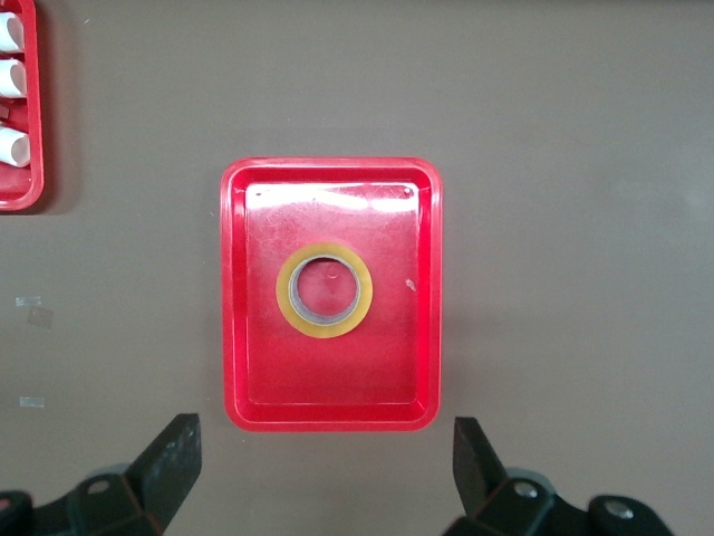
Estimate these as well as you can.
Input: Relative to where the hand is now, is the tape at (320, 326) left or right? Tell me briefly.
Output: Confirmed: left.
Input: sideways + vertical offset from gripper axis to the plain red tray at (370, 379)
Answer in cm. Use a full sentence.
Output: The gripper should go 2.9 centimetres to the right and 12.6 centimetres down.
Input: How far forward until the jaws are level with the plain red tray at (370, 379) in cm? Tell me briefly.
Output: The plain red tray at (370, 379) is 38.1 centimetres ahead.
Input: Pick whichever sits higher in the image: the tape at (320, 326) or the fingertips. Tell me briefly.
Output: In the image, the tape at (320, 326) appears higher than the fingertips.
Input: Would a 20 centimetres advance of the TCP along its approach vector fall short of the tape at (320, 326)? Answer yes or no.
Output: Yes.
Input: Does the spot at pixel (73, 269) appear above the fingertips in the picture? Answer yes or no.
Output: Yes.
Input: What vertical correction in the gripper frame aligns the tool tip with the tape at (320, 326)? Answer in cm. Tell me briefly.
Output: Go 4.5 centimetres down.
